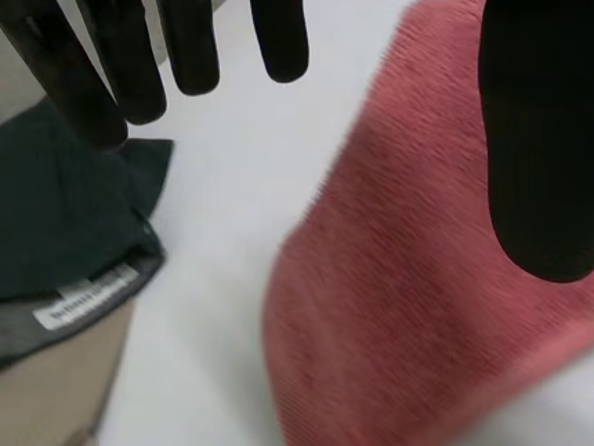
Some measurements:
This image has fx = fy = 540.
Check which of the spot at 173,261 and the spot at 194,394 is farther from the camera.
The spot at 173,261
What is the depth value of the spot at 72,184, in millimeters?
About 402 mm
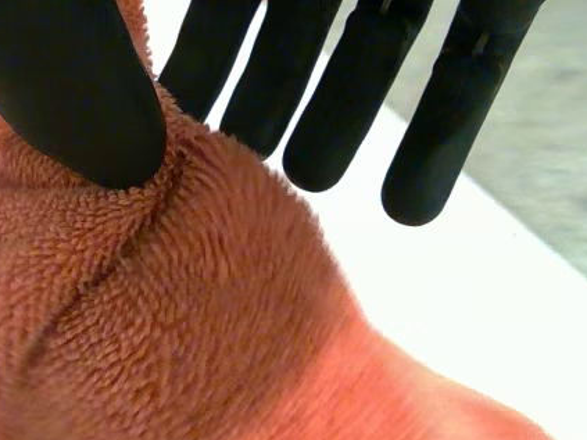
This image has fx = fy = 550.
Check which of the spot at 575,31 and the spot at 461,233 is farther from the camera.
The spot at 575,31
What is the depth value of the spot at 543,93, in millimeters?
About 612 mm
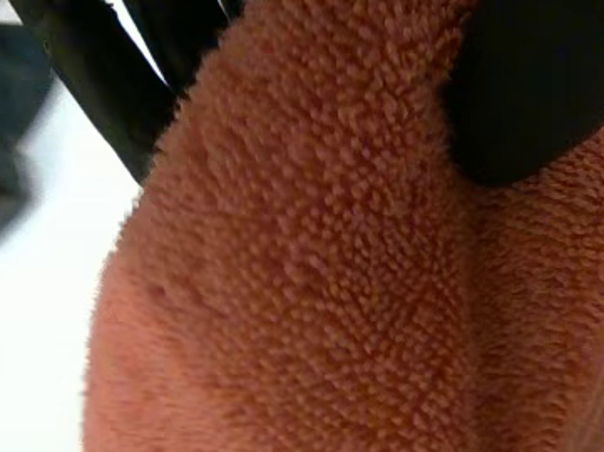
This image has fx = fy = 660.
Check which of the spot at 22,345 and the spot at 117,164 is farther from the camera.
The spot at 117,164
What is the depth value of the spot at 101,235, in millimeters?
About 302 mm
